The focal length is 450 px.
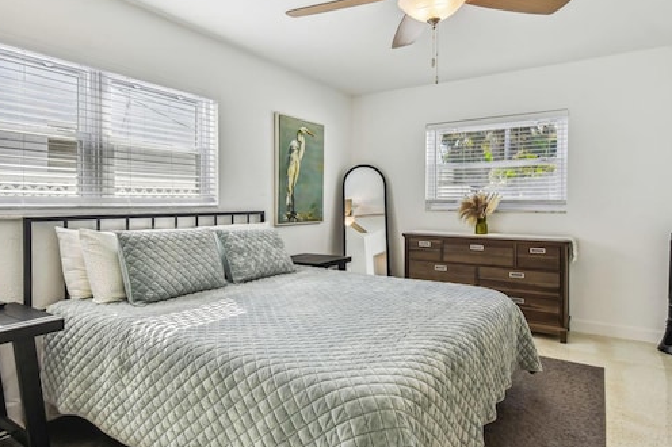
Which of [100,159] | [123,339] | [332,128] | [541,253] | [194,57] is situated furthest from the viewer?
[332,128]

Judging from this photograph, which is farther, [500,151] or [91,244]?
[500,151]

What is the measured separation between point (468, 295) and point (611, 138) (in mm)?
2448

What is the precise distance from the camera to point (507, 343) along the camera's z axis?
2.27 m

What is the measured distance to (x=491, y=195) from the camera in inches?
170

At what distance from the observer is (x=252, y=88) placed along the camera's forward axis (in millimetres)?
3705

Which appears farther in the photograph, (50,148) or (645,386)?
(645,386)

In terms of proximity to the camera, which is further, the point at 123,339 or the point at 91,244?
the point at 91,244

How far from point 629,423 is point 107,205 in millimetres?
3129

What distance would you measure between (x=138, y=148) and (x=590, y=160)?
3711 millimetres

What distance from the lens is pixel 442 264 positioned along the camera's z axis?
4.25m

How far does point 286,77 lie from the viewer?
4.10 metres

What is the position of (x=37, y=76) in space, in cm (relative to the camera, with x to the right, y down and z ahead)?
(-161, -79, 226)

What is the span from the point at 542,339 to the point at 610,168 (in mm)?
1568

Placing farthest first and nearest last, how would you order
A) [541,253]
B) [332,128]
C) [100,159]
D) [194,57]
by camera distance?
1. [332,128]
2. [541,253]
3. [194,57]
4. [100,159]

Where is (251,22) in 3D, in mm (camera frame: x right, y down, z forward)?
(-589, -1397, 2996)

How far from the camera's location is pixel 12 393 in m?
2.22

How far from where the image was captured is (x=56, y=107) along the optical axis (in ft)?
7.74

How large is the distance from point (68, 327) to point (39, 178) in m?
0.84

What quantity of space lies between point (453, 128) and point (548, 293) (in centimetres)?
185

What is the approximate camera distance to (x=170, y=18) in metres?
2.89

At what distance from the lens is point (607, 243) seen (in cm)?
400

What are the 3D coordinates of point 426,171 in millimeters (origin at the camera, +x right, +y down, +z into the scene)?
(956, -565, 4817)
